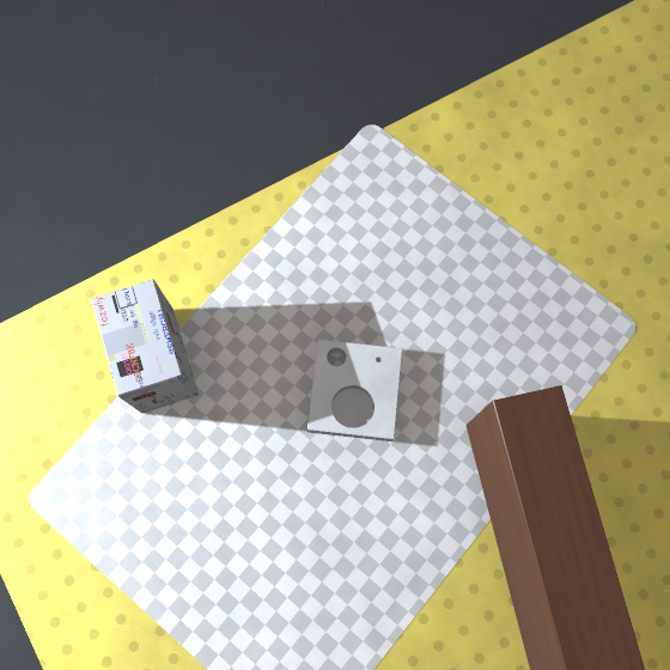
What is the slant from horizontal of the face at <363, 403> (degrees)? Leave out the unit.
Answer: 1
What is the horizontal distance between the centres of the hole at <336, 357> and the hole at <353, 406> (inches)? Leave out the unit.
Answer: 1.7
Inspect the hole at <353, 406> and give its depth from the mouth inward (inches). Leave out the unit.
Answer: 0.5
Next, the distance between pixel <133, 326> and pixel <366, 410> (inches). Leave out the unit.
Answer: 8.0
